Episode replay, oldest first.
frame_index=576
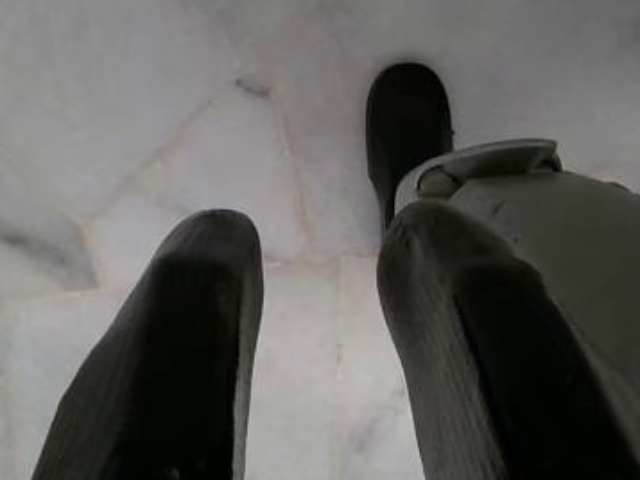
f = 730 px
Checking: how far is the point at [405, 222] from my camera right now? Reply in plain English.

Judging by eye, the point at [405, 222] is 3.7 inches from the camera.

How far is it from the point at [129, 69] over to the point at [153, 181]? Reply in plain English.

Measured in 3D, the distance from the point at [129, 69] to the point at [153, 181] is 4.0 inches.

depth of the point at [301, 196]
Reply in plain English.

The point at [301, 196] has a depth from the camera of 25.4 inches.

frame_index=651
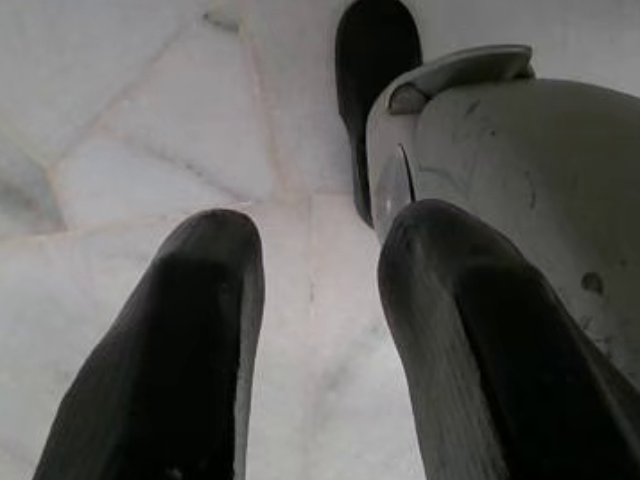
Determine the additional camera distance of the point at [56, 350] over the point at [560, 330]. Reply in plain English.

The front-to-back separation from the point at [560, 330] back to the point at [56, 350] is 24.1 inches.

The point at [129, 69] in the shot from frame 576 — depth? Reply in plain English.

Along the camera's viewing axis, the point at [129, 69] in the shot from frame 576 is 24.4 inches out.

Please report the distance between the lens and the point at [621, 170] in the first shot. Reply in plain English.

The distance between the camera and the point at [621, 170] in the first shot comes out to 25.1 inches.

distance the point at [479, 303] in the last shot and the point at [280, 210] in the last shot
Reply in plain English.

The 3D distance between the point at [479, 303] in the last shot and the point at [280, 210] in the last shot comes to 22.7 inches.

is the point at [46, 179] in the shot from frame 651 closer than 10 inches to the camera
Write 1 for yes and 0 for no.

0

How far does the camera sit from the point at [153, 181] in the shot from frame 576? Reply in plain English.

Looking through the camera, the point at [153, 181] in the shot from frame 576 is about 25.4 inches away.

